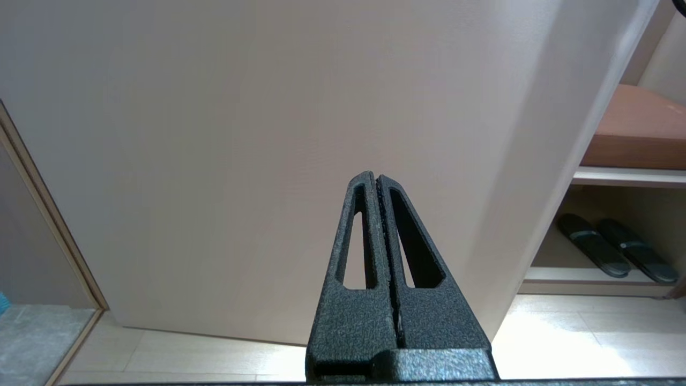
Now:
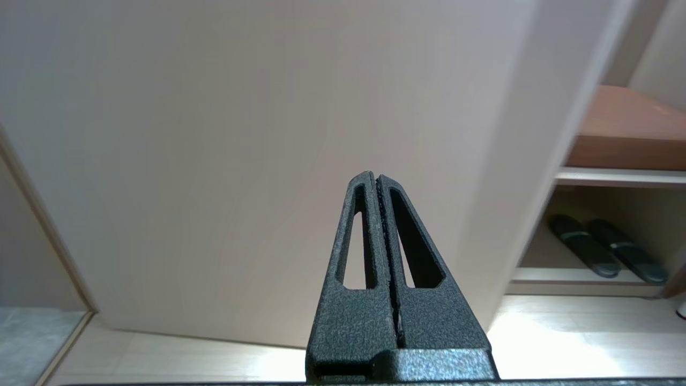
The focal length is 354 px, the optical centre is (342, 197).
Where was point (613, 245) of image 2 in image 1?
[623, 245]
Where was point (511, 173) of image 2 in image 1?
[527, 173]
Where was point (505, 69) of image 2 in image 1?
[524, 69]
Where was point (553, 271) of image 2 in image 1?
[562, 271]
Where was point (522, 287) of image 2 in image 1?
[534, 286]
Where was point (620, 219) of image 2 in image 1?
[629, 219]
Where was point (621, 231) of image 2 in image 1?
[631, 230]
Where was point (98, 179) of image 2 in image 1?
[111, 178]
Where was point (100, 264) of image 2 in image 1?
[111, 262]
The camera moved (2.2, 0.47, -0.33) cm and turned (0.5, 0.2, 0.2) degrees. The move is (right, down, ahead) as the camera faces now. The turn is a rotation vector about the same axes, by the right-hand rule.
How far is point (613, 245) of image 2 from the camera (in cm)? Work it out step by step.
Match in image 1: (623, 245)
Lens distortion: small
Without the rotation = (623, 245) rotated by (-0.5, -0.2, -0.2) degrees = (621, 247)
Parallax in x = 621 − 613 = 8 px, too small to triangulate
Depth by eye ≈ 114.3 cm
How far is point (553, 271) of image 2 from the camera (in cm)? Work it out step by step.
Match in image 1: (562, 271)
Lens distortion: small
Without the rotation = (562, 271) rotated by (-0.5, -0.2, -0.2) degrees = (561, 273)
Parallax in x = 561 − 553 = 8 px, too small to triangulate
Depth by eye ≈ 108.4 cm
